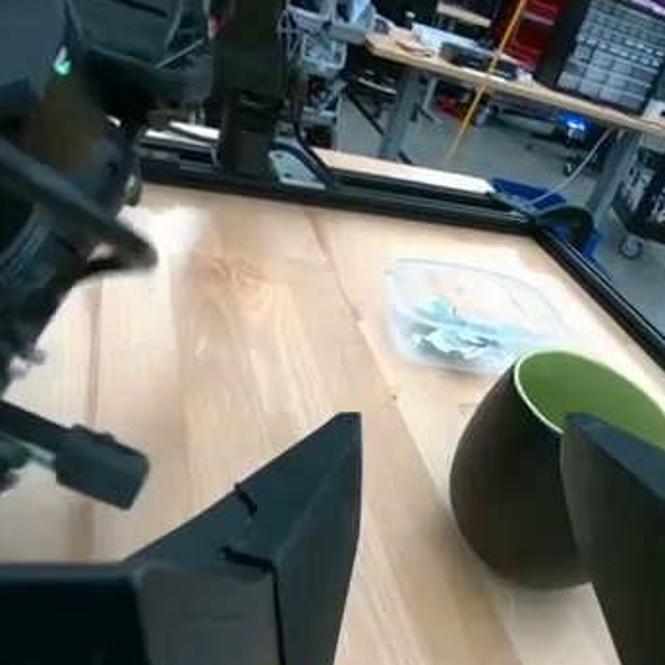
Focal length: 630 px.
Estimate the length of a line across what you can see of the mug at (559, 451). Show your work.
Actual size: about 12.3 cm
Edge pixels: (487, 564), (613, 369)
Size in the image = sqrt((613 - 487)^2 + (564 - 369)^2) = 232 px
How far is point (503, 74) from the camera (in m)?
2.310
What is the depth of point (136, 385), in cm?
36.9
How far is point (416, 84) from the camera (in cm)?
241.7
